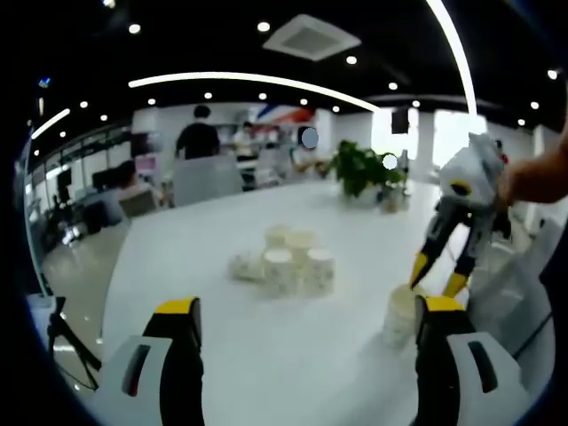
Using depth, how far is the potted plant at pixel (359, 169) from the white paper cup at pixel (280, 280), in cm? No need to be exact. I get 60 centimeters.
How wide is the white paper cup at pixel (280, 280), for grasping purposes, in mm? Approximately 59 millimeters.
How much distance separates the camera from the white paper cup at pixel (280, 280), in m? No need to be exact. 0.34 meters or so.
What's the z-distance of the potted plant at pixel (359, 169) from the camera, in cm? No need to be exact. It's about 76 centimeters away.
